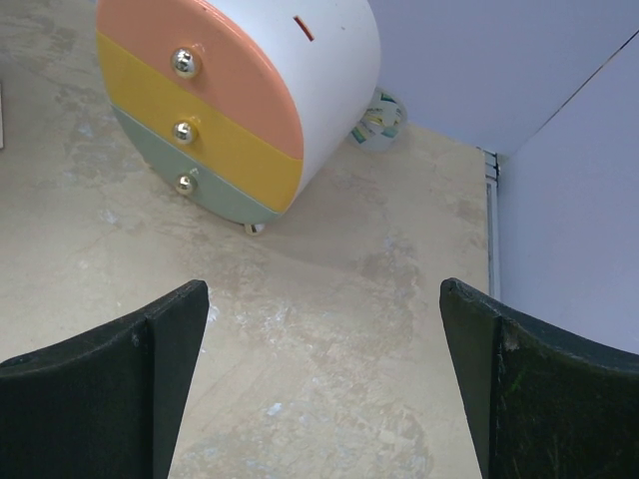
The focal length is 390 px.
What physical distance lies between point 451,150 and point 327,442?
0.502 meters

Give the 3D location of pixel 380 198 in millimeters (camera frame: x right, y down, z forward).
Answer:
(80, -68, 572)

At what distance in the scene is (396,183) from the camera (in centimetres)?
59.5

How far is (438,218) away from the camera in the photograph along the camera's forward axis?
58.4cm

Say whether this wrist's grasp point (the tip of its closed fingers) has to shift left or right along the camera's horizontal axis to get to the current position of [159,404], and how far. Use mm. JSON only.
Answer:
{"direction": "left", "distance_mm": 45}

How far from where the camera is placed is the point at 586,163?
1.696ft

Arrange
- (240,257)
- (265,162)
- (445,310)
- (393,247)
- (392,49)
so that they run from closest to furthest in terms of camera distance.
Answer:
(445,310) → (265,162) → (240,257) → (393,247) → (392,49)

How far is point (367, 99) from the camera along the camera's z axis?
1.434 ft

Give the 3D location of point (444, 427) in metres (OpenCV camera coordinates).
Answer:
(0.133, 0.204, 0.435)

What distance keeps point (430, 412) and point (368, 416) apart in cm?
7.5

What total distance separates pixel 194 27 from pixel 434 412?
441 mm

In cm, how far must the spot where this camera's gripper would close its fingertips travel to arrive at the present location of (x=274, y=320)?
30.5

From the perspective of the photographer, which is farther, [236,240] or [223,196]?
[236,240]

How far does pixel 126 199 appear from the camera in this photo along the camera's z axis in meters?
0.462

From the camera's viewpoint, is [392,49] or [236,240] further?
[392,49]

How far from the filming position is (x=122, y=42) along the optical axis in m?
0.333

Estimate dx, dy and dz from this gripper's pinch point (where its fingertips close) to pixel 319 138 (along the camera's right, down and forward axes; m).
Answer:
(-0.004, -0.111, 0.201)

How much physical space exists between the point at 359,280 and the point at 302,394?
15.6 cm

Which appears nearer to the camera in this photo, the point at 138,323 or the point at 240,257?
the point at 138,323

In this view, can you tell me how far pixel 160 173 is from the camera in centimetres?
45.1

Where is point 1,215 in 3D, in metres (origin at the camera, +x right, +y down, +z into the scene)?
(-0.347, -0.032, 0.414)

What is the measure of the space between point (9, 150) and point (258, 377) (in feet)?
1.282

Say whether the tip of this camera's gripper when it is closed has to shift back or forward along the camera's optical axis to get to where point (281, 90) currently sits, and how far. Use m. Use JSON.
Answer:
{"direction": "forward", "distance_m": 0.142}

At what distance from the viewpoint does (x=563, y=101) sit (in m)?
0.609

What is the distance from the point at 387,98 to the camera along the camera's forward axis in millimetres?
632

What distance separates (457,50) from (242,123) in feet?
1.352

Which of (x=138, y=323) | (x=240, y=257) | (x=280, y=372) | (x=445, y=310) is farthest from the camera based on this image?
(x=240, y=257)
